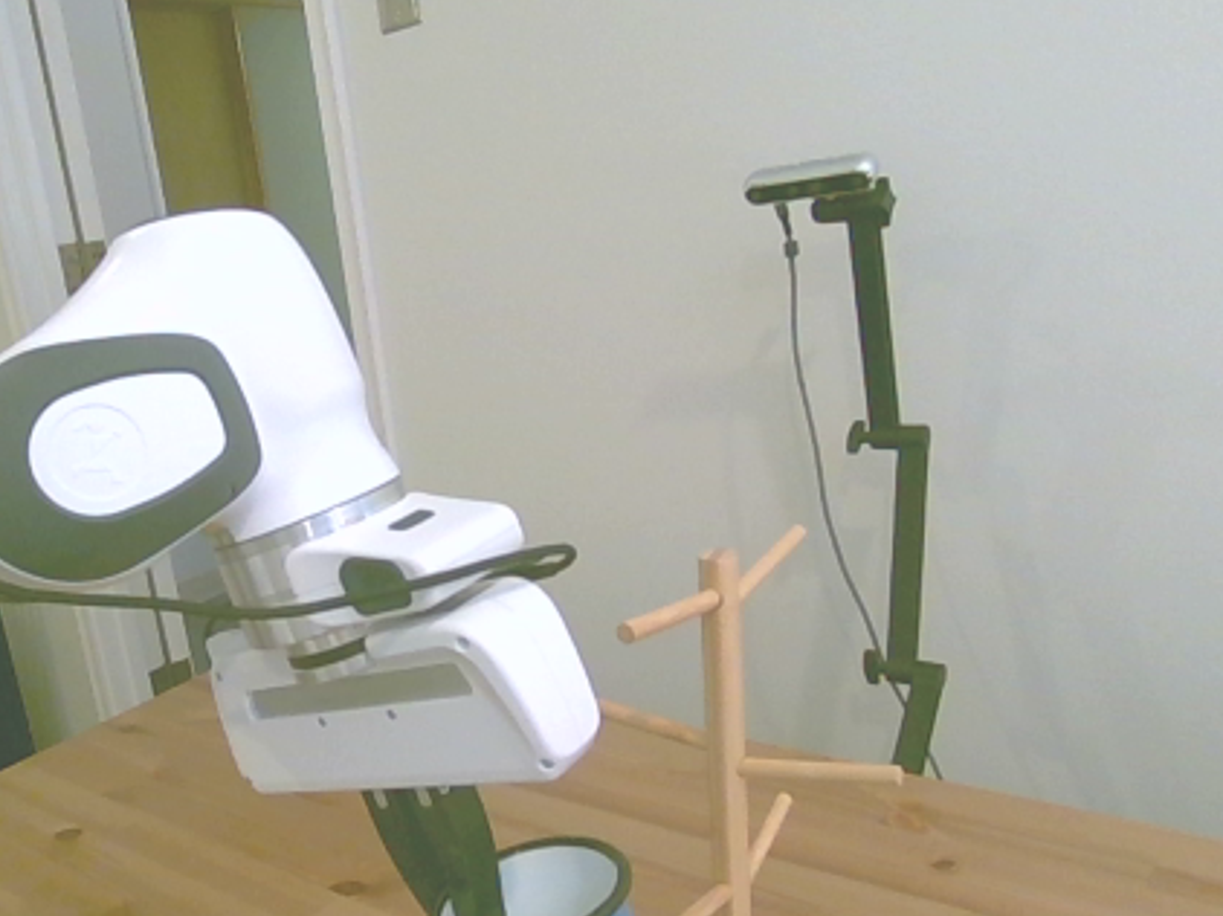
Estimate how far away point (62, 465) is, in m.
0.390
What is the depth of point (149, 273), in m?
0.435
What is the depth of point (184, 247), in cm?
44.0
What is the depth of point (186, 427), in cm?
41.0
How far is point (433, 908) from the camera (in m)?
0.507
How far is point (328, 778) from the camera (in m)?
0.514
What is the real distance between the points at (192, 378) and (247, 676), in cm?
16.8
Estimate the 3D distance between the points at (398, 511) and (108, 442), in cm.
12.1
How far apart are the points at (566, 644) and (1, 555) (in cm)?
21.1
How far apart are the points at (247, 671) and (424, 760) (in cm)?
10.4
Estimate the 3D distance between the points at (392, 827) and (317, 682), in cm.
7.3
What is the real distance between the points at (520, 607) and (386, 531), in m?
0.060
